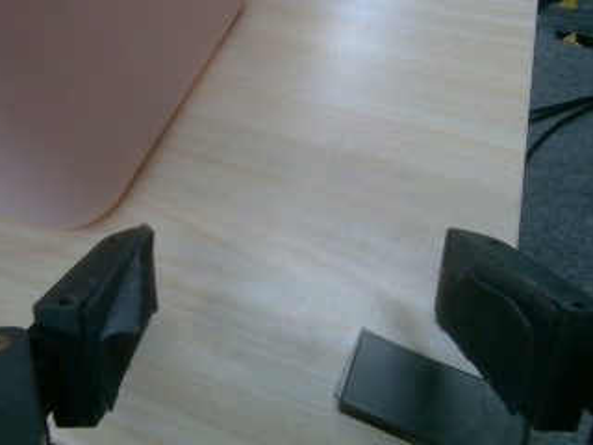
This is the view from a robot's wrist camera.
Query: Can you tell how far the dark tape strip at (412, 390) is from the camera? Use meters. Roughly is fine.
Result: About 0.10 m from the camera.
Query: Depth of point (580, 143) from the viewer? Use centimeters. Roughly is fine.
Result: Roughly 92 cm.
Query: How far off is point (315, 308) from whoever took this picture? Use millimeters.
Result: 117 mm, roughly.
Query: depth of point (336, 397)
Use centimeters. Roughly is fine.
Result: I'd say 11 cm.
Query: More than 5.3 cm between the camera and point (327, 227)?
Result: Yes.
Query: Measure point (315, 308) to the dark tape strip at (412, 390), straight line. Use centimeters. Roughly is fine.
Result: About 3 cm.
